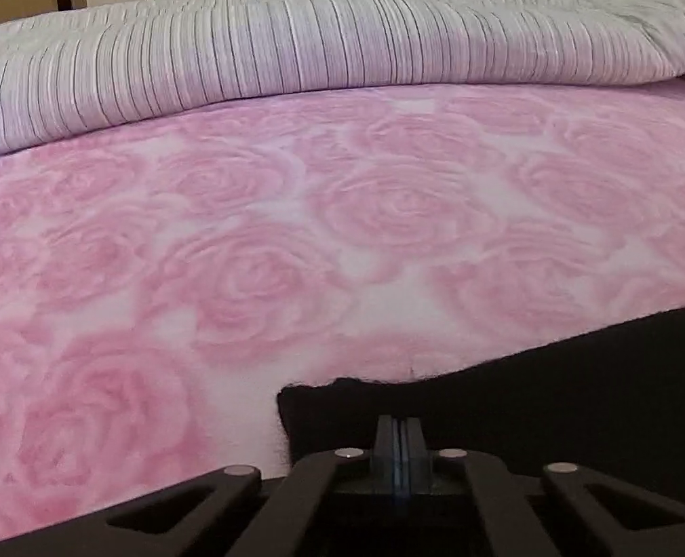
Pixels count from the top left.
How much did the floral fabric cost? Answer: The photo can't show what the floral fabric cost.
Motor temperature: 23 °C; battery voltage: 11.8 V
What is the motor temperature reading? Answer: The motor temperature reading is 23 °C.
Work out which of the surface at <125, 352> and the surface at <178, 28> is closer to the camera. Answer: The surface at <125, 352> is closest.
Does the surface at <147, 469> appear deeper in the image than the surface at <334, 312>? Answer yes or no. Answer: no
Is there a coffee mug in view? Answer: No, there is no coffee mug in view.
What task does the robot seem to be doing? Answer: Handling a piece of black fabric, perhaps folding it
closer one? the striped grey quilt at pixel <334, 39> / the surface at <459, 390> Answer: The surface at <459, 390> is nearer the lens.
